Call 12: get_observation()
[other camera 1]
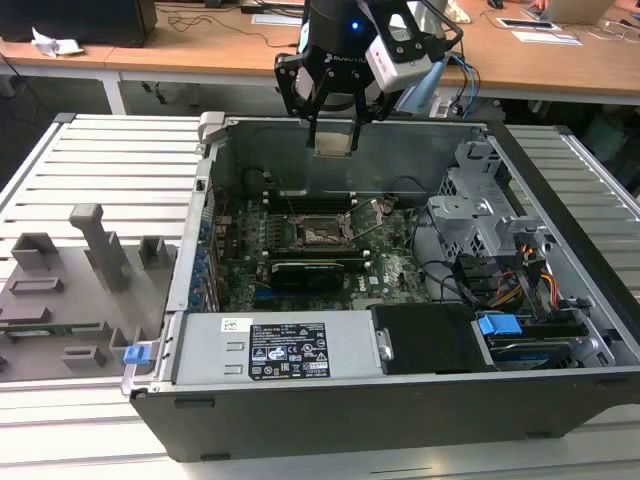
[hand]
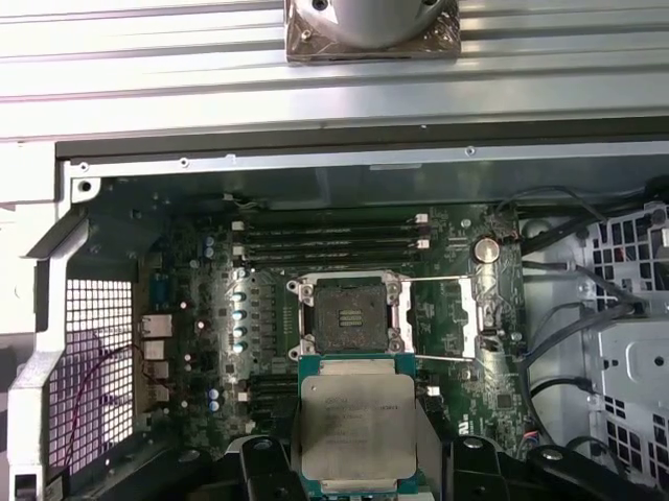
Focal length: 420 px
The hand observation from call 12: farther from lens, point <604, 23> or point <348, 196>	point <604, 23>
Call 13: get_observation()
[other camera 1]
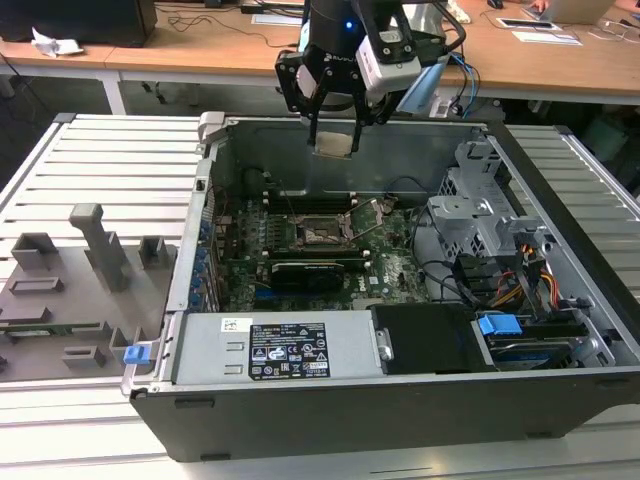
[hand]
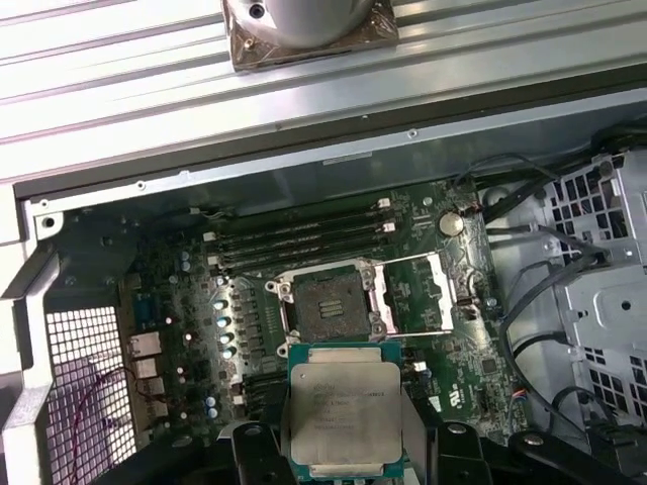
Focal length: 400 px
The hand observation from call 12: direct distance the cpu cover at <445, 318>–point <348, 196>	12.8 cm
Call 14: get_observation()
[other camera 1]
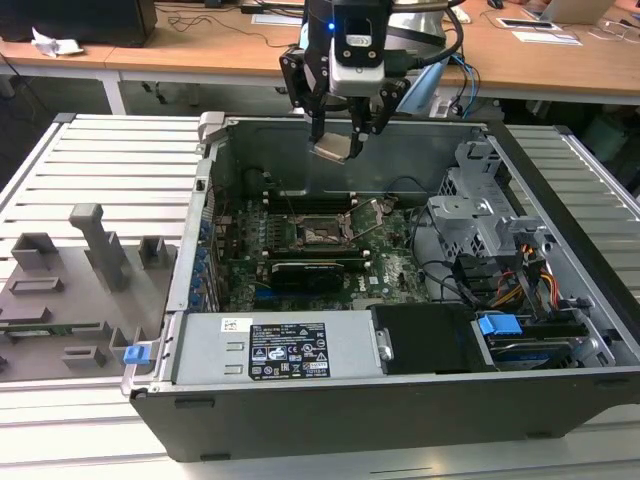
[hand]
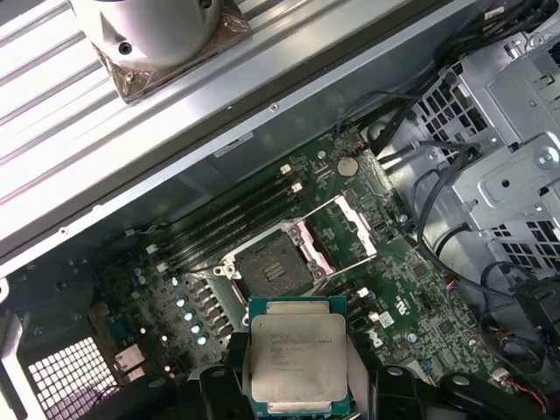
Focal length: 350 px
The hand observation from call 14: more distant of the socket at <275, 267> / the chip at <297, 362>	the socket
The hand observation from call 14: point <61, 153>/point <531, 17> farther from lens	point <61, 153>
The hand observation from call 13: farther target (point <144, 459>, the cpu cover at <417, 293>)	the cpu cover at <417, 293>
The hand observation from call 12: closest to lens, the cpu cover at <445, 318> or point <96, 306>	point <96, 306>
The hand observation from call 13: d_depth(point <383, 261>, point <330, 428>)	18.8 cm
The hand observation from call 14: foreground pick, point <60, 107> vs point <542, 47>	point <542, 47>
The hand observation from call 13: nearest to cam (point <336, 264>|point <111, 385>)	point <111, 385>
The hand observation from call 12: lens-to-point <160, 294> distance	33.8 cm
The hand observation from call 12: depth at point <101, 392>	26.4 cm
